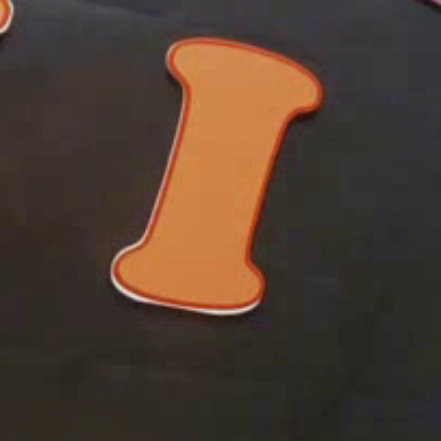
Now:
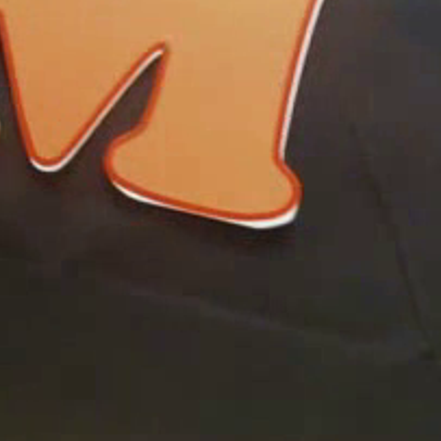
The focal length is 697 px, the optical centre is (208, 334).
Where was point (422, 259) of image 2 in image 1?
[71, 280]
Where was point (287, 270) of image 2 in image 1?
out of view
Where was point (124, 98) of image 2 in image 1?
out of view
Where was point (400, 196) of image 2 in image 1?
[38, 229]
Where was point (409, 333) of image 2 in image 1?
[59, 342]
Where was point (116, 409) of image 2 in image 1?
out of view
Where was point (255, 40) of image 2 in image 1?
out of view
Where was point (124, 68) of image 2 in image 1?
out of view
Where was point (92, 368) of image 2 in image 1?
out of view
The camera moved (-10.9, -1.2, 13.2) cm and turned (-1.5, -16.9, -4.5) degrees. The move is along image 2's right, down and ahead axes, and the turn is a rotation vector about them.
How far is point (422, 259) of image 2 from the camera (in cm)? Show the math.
Same point in image 1: (71, 280)
Lens distortion: too large to triangulate
Estimated depth ≈ 53.4 cm
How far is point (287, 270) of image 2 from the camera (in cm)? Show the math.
Same point in image 1: out of view, so can't triangulate
Estimated depth ≈ 54.1 cm
